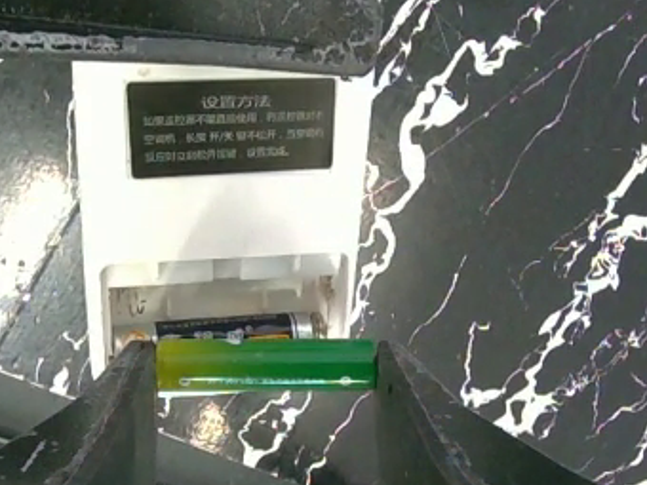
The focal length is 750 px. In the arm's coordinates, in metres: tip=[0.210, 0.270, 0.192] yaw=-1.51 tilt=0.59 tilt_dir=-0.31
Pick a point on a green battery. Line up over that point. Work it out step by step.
Green battery: at (217, 368)
Where the gripper would land: (272, 363)
Error right in the picture ≈ -0.011 m
Error up in the picture ≈ 0.002 m
Picture right, in the arm's axes = (cos(yaw), sin(yaw)) = (cos(-1.51), sin(-1.51)) = (0.061, -0.998)
Picture up, in the arm's axes = (-sin(yaw), cos(yaw)) = (0.998, 0.061)
Move = error right · picture right + error up · picture up = -0.011 · (0.061, -0.998) + 0.002 · (0.998, 0.061) = (0.001, 0.011) m
Goal = tip + move = (0.210, 0.270) + (0.001, 0.011) = (0.211, 0.281) m
Distance to move = √(0.001² + 0.011²) = 0.011 m
Lined up already (within 0.02 m)? 0.011 < 0.02, so yes
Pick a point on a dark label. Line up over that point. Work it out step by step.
Dark label: at (271, 124)
Where the gripper would land: (272, 363)
Error right in the picture ≈ 0.001 m
Error up in the picture ≈ 0.048 m
Picture right, in the arm's axes = (cos(yaw), sin(yaw)) = (cos(-1.51), sin(-1.51)) = (0.061, -0.998)
Picture up, in the arm's axes = (-sin(yaw), cos(yaw)) = (0.998, 0.061)
Move = error right · picture right + error up · picture up = 0.001 · (0.061, -0.998) + 0.048 · (0.998, 0.061) = (0.048, 0.002) m
Goal = tip + move = (0.210, 0.270) + (0.048, 0.002) = (0.258, 0.272) m
Distance to move = √(0.048² + 0.002²) = 0.048 m
Lined up already (within 0.02 m)? 0.048 ≥ 0.02, so no
